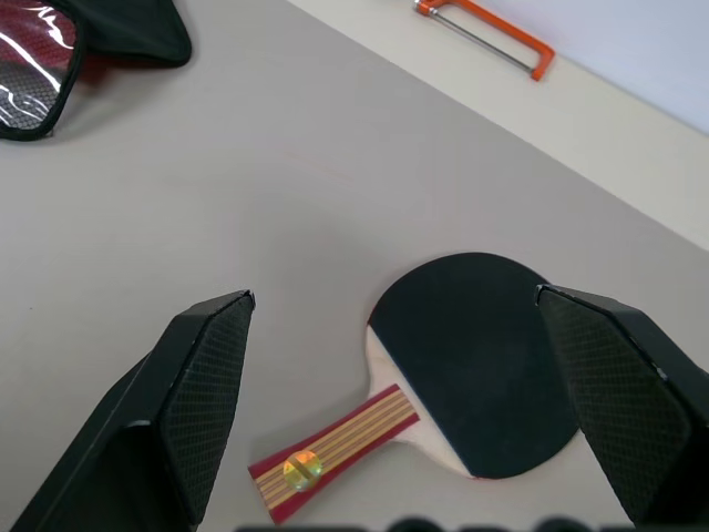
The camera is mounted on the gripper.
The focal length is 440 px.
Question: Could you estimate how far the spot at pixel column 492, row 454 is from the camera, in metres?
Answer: Roughly 0.242 metres.

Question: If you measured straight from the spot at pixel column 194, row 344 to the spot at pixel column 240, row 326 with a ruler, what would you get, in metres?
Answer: Roughly 0.027 metres.

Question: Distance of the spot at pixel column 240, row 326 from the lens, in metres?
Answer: Roughly 0.099 metres.

